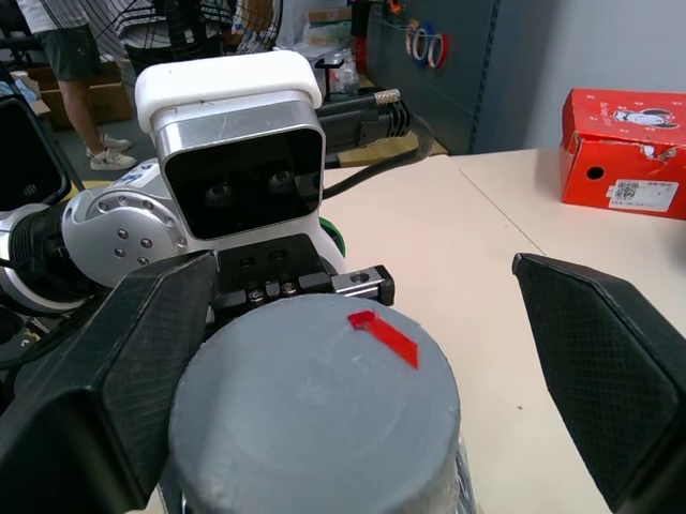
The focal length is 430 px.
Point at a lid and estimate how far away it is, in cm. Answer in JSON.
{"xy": [316, 413], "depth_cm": 6.8}
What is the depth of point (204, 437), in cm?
6.7
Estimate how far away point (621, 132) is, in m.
0.541
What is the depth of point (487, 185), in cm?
61.9
